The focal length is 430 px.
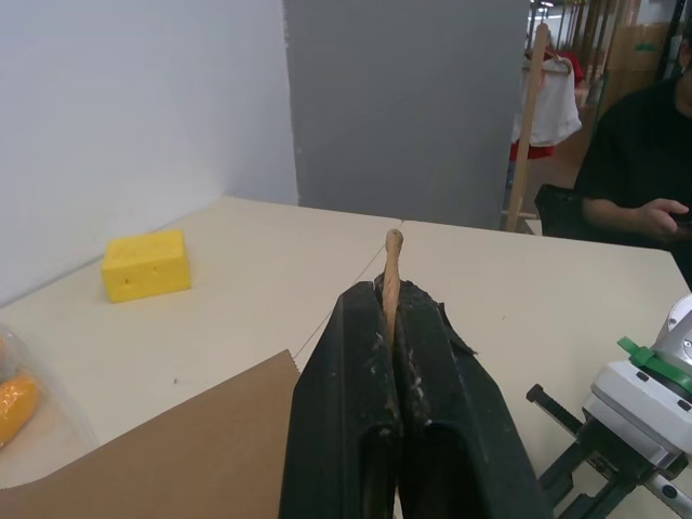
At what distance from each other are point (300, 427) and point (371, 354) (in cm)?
1.5

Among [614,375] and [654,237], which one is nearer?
[614,375]

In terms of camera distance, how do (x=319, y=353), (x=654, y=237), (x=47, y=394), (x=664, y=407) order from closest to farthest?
(x=319, y=353)
(x=664, y=407)
(x=47, y=394)
(x=654, y=237)

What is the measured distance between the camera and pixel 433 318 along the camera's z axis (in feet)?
0.244

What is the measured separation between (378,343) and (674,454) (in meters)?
0.229

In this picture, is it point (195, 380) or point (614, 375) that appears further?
point (195, 380)

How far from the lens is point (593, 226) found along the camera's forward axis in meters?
0.910

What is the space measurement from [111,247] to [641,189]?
98.1 centimetres

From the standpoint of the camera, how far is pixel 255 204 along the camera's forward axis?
0.822m

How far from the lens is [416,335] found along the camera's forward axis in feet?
0.228

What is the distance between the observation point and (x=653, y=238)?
2.788ft

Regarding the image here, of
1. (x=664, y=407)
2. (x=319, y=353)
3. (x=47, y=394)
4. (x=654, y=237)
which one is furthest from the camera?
(x=654, y=237)

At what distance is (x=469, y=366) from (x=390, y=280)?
24 millimetres

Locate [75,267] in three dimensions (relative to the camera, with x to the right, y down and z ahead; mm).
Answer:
(-421, 10, 658)

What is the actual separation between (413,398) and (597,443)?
0.760ft

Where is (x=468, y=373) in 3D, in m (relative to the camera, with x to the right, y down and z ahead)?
(0.019, 0.017, 0.065)

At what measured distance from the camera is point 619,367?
0.228 m

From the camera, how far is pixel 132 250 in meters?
0.575

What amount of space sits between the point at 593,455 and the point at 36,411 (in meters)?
0.438

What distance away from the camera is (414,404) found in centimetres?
5.9

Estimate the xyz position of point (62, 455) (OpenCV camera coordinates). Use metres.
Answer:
(-0.227, 0.156, 0.337)

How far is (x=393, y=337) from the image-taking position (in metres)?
0.072

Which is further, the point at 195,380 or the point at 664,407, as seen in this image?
the point at 195,380
